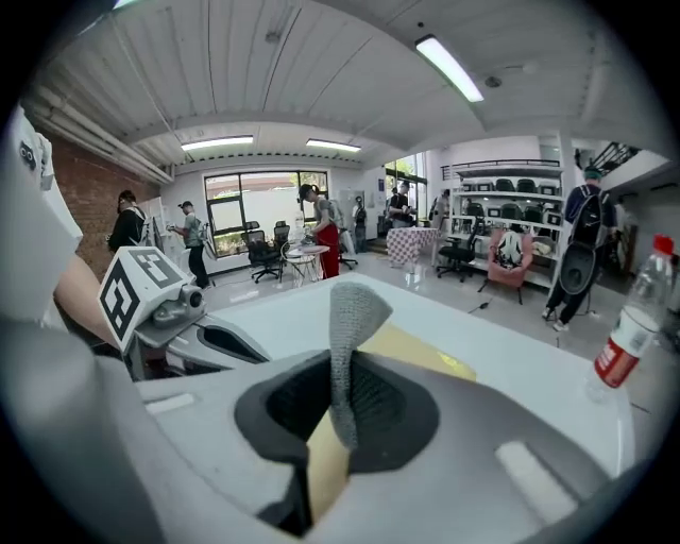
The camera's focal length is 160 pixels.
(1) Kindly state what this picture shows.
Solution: The picture shows a gripper holding a grey fabric item over a white table in a spacious room where several people are working in the background.
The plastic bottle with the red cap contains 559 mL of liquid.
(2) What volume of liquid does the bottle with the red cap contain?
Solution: The bottle with the red cap contains 559 mL of liquid.
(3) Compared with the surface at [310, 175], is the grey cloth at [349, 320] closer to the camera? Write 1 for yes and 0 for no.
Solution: 1
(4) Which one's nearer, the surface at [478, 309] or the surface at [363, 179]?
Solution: The surface at [478, 309]
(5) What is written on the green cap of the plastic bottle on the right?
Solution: The bottle's cap is red, not green.
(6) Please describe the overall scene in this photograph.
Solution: The photograph shows a bright indoor workspace seen through a wide-angle lens, with a gripper holding a grey piece of fabric above a white table in the foreground. A plastic bottle with a red cap stands on the right side of the table, and a cube bearing black and white markers is visible on the left. In the background, several people are standing around the room among office chairs, shelving and large windows.
